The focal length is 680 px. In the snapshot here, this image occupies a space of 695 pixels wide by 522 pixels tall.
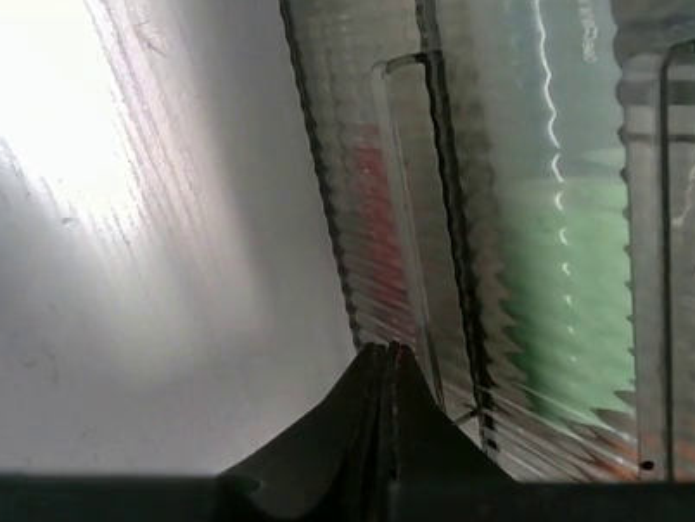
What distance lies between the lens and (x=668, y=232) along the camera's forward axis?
0.077 m

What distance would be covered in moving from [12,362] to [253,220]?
57mm

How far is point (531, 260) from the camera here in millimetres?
103

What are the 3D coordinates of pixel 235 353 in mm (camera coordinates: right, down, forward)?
(-26, 22, 165)

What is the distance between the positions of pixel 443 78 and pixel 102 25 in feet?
0.232

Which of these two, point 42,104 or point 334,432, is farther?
point 42,104

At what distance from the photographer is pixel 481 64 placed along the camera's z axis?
0.098 meters

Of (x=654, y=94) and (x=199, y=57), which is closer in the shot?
(x=654, y=94)

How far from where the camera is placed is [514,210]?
0.103 m

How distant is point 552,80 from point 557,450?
6.2cm

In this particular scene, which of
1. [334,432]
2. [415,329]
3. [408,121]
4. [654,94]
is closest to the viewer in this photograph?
[654,94]

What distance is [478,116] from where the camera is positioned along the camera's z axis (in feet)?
0.338

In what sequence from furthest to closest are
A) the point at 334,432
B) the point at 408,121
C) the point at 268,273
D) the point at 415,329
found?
the point at 268,273, the point at 415,329, the point at 408,121, the point at 334,432

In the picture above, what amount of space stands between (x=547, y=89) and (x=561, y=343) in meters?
0.039

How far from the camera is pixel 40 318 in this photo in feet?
0.468

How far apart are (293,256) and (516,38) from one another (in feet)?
0.288

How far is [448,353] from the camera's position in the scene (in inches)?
5.12

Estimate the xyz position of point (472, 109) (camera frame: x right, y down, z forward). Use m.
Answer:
(0.019, -0.023, 0.104)

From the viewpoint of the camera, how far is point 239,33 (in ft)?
0.489

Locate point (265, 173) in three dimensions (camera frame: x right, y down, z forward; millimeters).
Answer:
(-18, -20, 158)

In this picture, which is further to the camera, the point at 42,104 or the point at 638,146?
the point at 42,104

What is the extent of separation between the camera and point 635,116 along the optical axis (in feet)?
0.252

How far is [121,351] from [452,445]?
3.50 inches
